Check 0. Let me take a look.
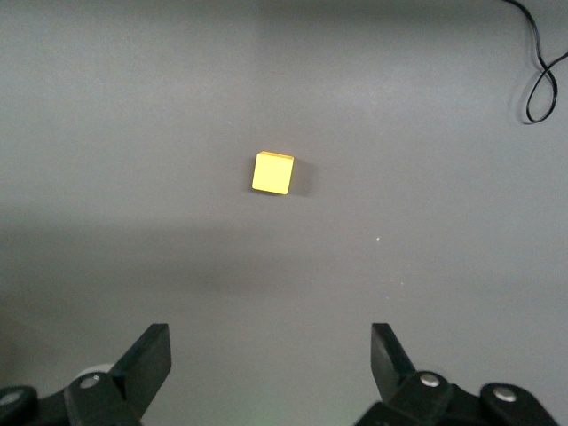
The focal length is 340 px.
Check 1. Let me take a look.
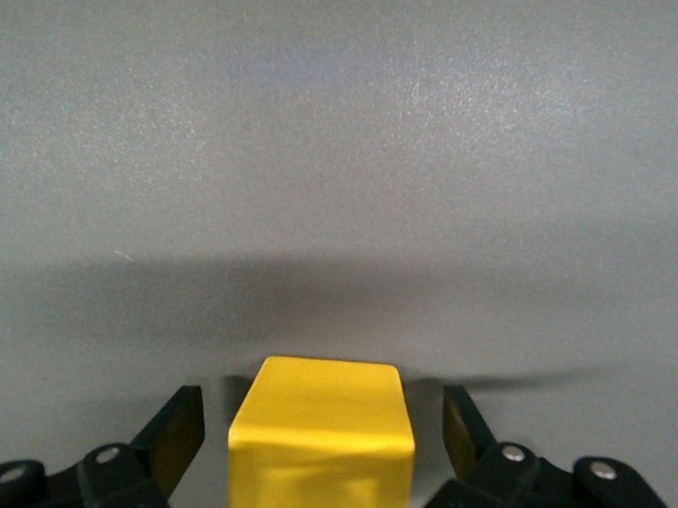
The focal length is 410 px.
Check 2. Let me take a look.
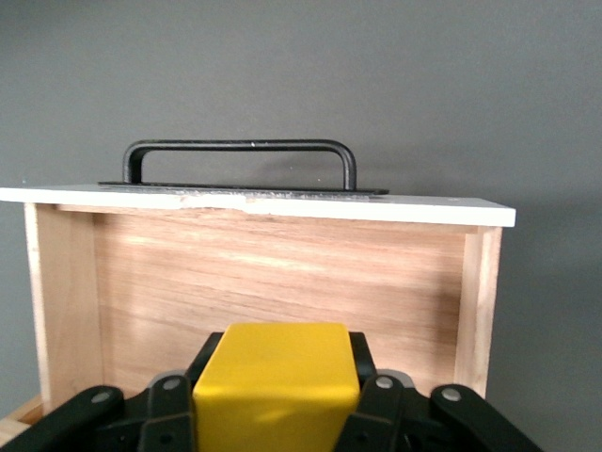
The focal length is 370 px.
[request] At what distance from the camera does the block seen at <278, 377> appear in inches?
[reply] approx. 4.3 inches
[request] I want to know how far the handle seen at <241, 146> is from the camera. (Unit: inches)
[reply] approx. 9.2 inches
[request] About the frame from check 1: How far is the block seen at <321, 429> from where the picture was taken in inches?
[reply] approx. 4.2 inches
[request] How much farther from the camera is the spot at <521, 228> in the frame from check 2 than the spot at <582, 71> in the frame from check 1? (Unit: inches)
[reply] 7.5 inches
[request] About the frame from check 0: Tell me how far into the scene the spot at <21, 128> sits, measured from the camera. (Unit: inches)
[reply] approx. 20.7 inches
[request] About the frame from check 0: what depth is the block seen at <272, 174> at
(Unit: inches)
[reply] approx. 18.7 inches
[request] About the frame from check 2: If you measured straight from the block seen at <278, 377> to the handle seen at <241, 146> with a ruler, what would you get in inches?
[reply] approx. 6.4 inches
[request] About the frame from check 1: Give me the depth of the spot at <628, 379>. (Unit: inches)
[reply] approx. 6.1 inches
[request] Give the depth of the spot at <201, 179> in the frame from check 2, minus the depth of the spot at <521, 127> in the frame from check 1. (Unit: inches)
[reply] 9.8 inches
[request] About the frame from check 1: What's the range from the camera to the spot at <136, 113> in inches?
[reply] approx. 5.6 inches
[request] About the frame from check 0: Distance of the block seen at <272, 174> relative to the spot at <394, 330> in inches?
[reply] approx. 13.2 inches
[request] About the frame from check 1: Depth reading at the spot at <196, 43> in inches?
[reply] approx. 5.5 inches
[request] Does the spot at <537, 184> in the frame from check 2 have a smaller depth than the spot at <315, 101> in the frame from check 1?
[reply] no
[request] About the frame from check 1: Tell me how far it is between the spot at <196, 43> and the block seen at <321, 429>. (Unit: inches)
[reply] approx. 5.1 inches
